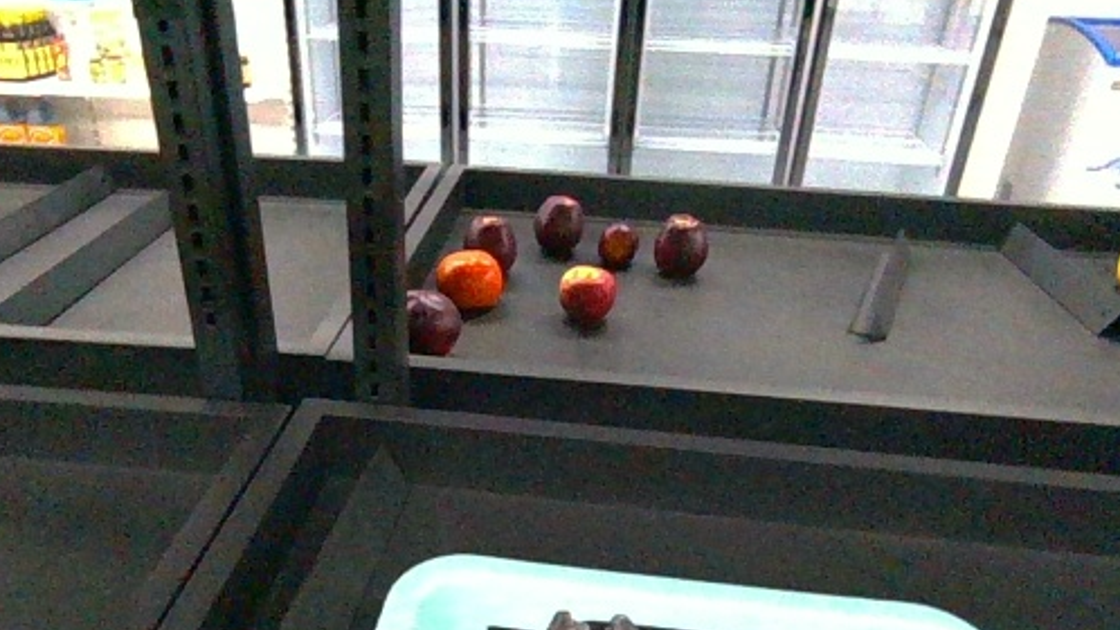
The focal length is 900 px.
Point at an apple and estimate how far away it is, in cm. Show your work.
Pixel: (585, 286)
Endpoints: (588, 266), (588, 327)
Size in the image = 327 − 266 = 61 px
True size ≈ 8.2 cm
Depth = focal length × true size ÷ size in the image = 900 × 8.2 ÷ 61 = 121.0 cm
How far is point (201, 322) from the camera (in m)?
0.836
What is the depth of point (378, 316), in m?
0.804
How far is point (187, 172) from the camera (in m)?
0.756
